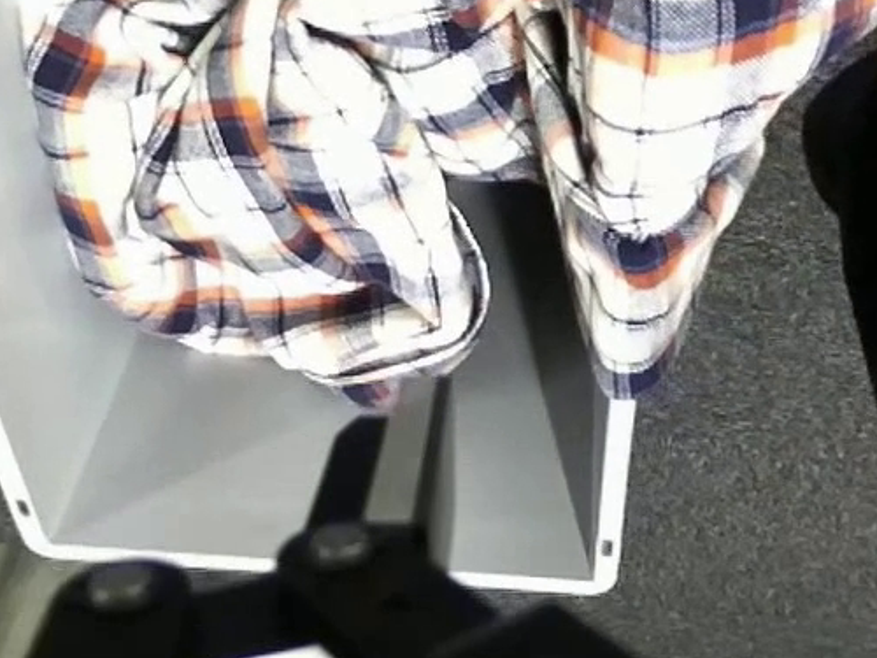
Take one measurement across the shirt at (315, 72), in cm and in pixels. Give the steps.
Physical size: about 43.3 cm
Endpoints: (20, 1), (750, 178)
Size in the image = sqrt((750 - 20)^2 + (178 - 1)^2) = 751 px
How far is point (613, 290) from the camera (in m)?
0.612
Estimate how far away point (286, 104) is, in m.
0.675
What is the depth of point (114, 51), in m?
0.711
